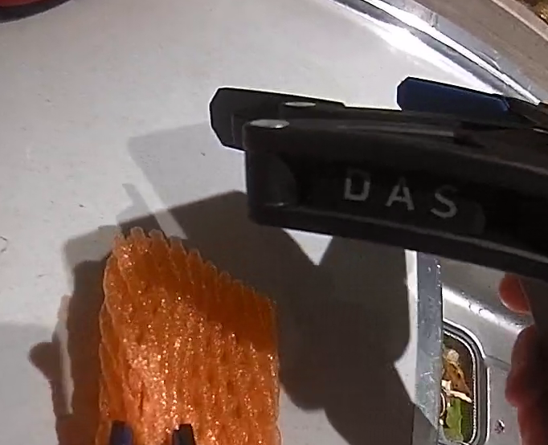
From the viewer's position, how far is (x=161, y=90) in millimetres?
280

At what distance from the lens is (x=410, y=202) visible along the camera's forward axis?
8.4 cm

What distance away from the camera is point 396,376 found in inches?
8.41

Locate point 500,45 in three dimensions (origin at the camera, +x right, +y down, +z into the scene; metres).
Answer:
(0.255, -0.201, 0.481)

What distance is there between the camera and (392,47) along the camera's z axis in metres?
0.453

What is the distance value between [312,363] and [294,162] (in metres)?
0.131

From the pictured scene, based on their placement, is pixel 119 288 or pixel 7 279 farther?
pixel 7 279

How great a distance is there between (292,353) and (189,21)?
262 mm

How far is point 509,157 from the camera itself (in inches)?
3.13

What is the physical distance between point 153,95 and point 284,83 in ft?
0.316

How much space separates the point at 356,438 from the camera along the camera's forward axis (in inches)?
7.33

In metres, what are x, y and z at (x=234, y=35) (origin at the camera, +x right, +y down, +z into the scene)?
(-0.023, -0.141, 0.355)

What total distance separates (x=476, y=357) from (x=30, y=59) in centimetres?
52.4

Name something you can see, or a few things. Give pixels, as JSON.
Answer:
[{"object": "orange foam net", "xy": [190, 365]}]

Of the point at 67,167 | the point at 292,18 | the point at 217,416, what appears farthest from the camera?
the point at 292,18

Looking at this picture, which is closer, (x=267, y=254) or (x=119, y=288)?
(x=119, y=288)

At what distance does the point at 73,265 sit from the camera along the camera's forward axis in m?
0.187

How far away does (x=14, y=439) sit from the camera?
0.136 m
